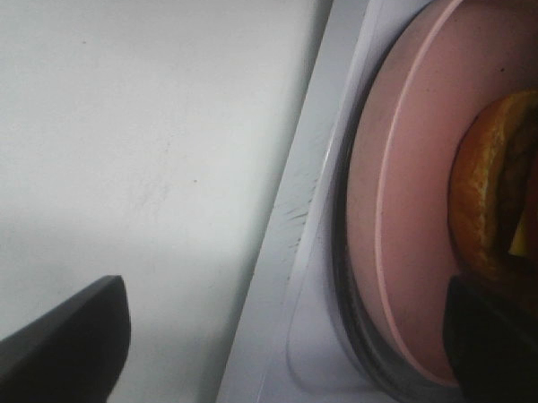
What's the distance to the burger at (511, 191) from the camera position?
about 8.8 in

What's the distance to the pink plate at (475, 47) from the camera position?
about 9.5 in

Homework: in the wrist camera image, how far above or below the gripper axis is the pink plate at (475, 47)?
up: 2.3 in

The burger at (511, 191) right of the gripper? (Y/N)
Y

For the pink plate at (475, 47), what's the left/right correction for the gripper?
right: 4.1 in

